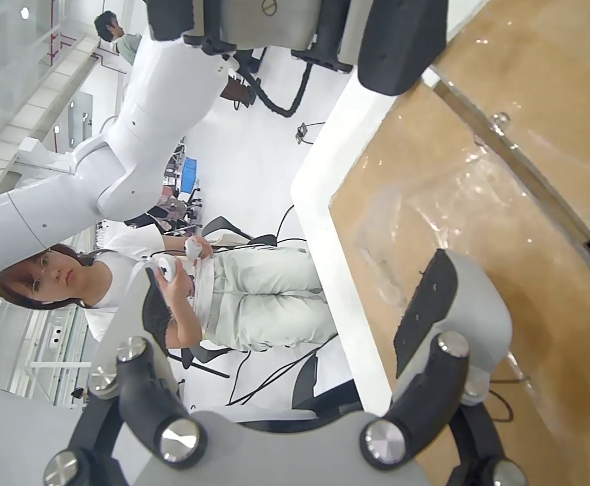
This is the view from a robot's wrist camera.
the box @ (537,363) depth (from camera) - 0.095 m
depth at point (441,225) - 0.139 m
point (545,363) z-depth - 0.093 m
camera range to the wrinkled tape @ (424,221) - 0.149 m
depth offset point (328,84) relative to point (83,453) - 1.716 m
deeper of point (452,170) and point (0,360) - point (0,360)
